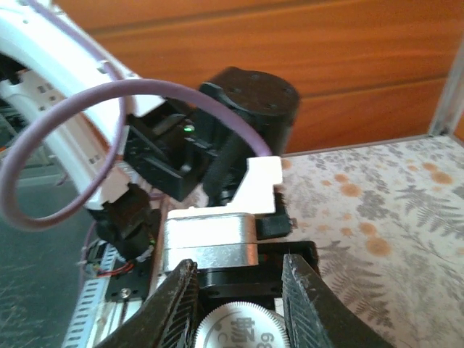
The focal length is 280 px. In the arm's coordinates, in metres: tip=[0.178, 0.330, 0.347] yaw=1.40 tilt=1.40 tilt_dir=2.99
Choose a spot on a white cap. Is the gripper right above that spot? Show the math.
White cap: at (237, 324)
Going straight down, the gripper lands: below the image
Offset right in the image ≈ -0.002 m
Offset up in the image ≈ -0.014 m (measured parallel to the ground, though from here the point appears above the landing spot)
Image right, in the arm's axes = (cos(yaw), sin(yaw)) = (cos(1.40), sin(1.40)) = (0.170, 0.985)
Image up, in the arm's axes = (-sin(yaw), cos(yaw)) = (-0.985, 0.170)
Move = offset right × image right + offset up × image up = -0.002 × (0.170, 0.985) + (-0.014) × (-0.985, 0.170) = (0.013, -0.004) m
Goal = tip + move = (0.178, 0.330) + (0.013, -0.004) = (0.191, 0.326) m
Length of the move = √(0.013² + (-0.004)²) = 0.014 m
Lined up (within 0.02 m)? 0.014 < 0.02, so yes
